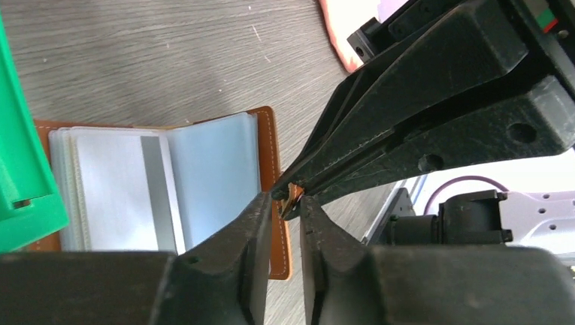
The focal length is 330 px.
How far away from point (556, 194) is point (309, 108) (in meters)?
0.270

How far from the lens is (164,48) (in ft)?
0.753

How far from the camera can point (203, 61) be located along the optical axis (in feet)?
0.837

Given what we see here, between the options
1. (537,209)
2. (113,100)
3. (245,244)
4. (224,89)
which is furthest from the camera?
(537,209)

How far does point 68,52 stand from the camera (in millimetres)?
180

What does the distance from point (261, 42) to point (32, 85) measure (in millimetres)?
200

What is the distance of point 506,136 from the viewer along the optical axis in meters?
0.099

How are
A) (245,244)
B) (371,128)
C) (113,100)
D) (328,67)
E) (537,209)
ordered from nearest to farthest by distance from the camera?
(245,244) → (371,128) → (113,100) → (537,209) → (328,67)

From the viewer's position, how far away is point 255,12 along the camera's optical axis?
31.6cm

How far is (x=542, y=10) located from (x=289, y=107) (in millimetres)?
254

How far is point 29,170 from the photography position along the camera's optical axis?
0.420 ft

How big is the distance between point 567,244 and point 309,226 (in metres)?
0.335

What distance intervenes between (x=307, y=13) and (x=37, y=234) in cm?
36.3

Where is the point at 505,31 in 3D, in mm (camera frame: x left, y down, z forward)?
(-59, -36, 87)

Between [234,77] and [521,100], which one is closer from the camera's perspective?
[521,100]

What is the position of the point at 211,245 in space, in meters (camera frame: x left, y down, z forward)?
(0.020, 0.022, 0.086)

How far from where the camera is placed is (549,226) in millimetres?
314

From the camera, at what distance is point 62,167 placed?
16.1cm

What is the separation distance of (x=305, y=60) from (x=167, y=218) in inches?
9.87

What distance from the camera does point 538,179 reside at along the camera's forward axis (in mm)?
602

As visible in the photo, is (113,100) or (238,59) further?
(238,59)

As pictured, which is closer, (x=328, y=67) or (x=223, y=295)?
(x=223, y=295)

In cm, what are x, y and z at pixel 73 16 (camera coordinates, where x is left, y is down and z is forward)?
(12.3, -8.4, 18.6)
